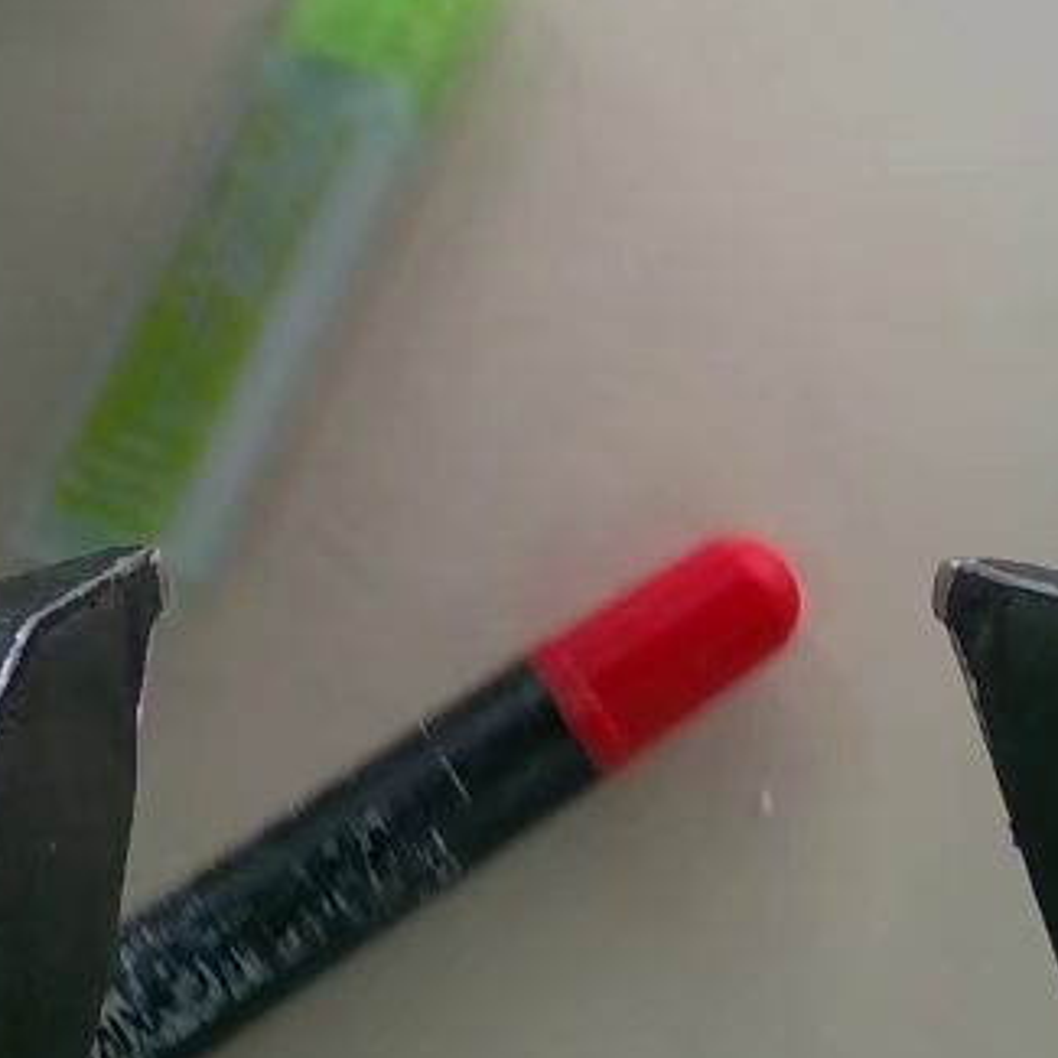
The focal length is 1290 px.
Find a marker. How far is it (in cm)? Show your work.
Location: (584, 704)
Opposite edges: (374, 758), (458, 881)
Span in the image = √((458 - 374)² + (881 - 758)²) = 149 px
True span ≈ 1.9 cm
Distance from the camera = focal length · true span / span in the image = 1290 · 1.9 / 149 = 16.4 cm
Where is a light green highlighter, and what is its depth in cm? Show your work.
Location: (389, 4)
Opposite edges: (204, 195), (355, 271)
Span in the image = √((355 - 204)² + (271 - 195)²) = 169 px
True span ≈ 2.4 cm
Distance from the camera = focal length · true span / span in the image = 1290 · 2.4 / 169 = 18.3 cm
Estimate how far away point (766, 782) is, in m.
0.17
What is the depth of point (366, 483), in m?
0.18
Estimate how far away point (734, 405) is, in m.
0.18
